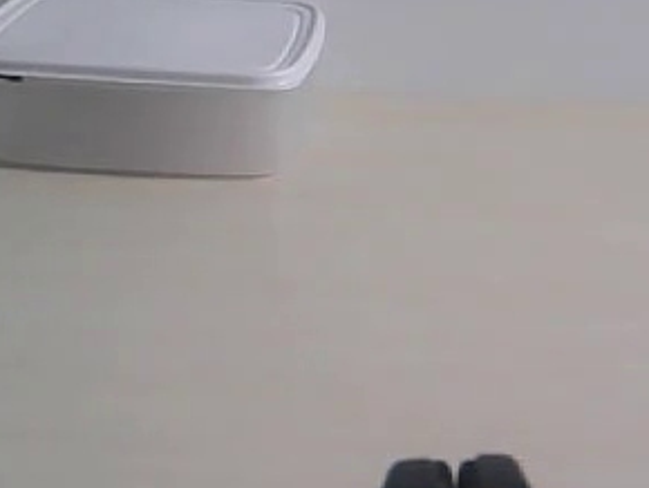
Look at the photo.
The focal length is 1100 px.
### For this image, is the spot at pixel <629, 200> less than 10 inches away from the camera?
no

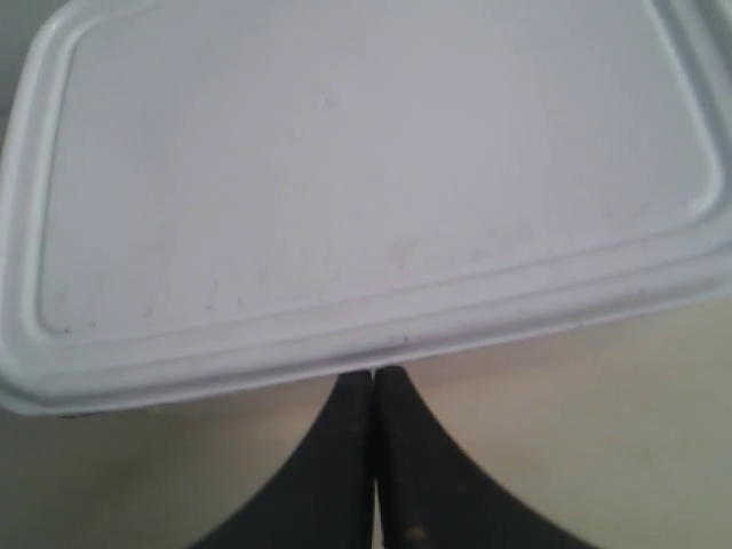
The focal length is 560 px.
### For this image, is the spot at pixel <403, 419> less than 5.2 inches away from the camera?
yes

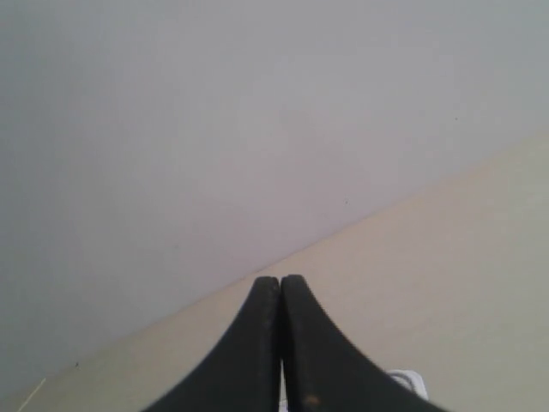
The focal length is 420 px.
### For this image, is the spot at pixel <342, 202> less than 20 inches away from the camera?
no

